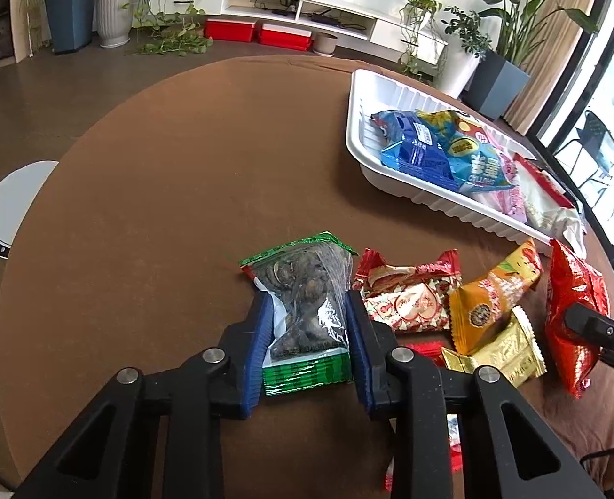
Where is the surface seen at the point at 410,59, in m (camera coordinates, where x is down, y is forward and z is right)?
(-1.229, 1.519, 0.687)

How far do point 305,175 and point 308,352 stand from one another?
0.437 feet

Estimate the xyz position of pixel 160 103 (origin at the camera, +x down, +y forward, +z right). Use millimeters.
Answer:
(-131, 217, -136)

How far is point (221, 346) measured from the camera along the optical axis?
0.09 m

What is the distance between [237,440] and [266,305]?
6.1cm

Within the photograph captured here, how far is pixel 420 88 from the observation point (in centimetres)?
38.7

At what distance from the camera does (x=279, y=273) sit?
123 mm

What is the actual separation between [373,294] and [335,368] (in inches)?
1.99

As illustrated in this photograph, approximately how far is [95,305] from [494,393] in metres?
0.16

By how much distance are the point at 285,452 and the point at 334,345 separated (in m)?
0.05

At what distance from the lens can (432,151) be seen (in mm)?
179

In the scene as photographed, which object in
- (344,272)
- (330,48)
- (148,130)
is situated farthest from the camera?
(330,48)

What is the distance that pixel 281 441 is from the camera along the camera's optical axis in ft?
0.33

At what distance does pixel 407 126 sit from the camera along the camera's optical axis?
0.19 metres

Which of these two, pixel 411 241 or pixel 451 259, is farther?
pixel 411 241

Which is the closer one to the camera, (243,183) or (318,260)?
(318,260)

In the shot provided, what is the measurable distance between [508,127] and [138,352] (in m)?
2.71

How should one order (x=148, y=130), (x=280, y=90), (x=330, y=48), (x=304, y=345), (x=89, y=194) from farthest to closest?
(x=330, y=48) > (x=280, y=90) > (x=148, y=130) > (x=89, y=194) > (x=304, y=345)

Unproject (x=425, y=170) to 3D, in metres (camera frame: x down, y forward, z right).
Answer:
(-0.051, 0.178, 0.080)

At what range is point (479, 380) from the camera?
0.208 ft

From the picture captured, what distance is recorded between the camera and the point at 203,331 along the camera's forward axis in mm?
125

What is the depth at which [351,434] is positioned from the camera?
0.11 m

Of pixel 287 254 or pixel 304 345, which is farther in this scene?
pixel 287 254
